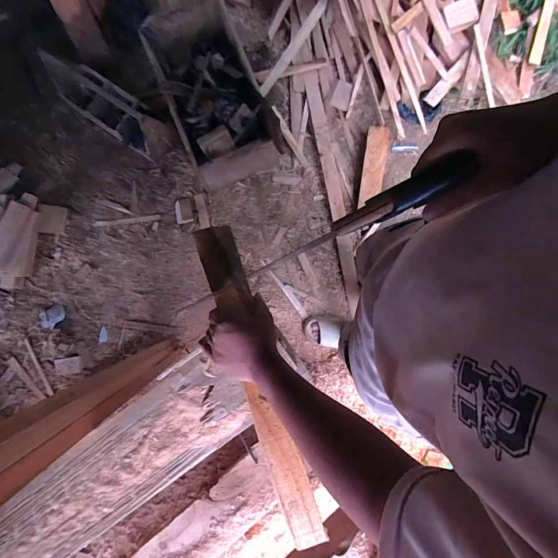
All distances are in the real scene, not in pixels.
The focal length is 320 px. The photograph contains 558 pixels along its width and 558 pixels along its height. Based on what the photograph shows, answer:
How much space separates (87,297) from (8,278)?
293 millimetres

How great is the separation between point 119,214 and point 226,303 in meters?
1.036

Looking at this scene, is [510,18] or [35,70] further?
[35,70]

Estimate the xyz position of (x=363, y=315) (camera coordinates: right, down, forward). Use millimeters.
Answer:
(150, 64, 569)

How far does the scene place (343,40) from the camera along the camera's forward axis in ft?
4.340

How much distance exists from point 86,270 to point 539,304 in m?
1.463

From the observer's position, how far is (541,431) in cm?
17.5

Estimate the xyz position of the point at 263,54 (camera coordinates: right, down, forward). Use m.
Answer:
(-0.066, -0.982, 1.412)

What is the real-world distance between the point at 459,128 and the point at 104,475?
734 mm

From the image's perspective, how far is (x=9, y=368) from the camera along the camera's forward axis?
1.227 metres

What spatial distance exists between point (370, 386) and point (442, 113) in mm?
1207

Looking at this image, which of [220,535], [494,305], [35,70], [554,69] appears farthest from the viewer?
[35,70]

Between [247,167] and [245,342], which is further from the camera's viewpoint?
[247,167]

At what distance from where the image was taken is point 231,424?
0.574m

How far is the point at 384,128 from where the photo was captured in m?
1.311

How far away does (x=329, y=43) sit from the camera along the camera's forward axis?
1.346 m

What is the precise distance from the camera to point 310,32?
1.319 m

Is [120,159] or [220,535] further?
[120,159]

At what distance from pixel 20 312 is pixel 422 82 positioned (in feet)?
5.976

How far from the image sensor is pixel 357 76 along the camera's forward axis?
136.5 cm

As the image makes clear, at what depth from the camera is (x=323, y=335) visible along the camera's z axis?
1.325 metres

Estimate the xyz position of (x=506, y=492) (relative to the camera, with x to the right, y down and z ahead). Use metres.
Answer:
(0.135, 0.127, 0.192)

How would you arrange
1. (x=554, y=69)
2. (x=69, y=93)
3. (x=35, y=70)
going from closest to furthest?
(x=554, y=69) < (x=69, y=93) < (x=35, y=70)
